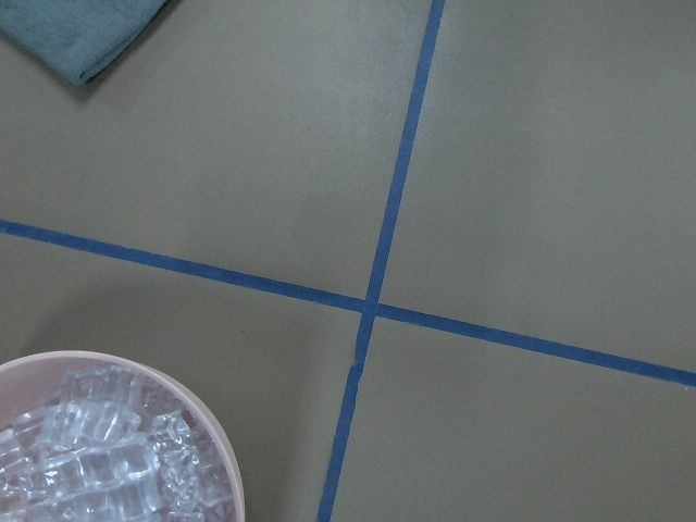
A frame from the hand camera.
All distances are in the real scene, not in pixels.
distance the spot at (63, 174) to the spot at (113, 408):
194 millimetres
the spot at (63, 174) depth value:
394 millimetres
the spot at (169, 456) compared to the spot at (538, 64), nearer:
the spot at (169, 456)
further back: the spot at (509, 228) or the spot at (113, 408):
the spot at (509, 228)
the spot at (347, 212) observed depth:
390 millimetres
the spot at (492, 246) distance from viewpoint:
386 millimetres
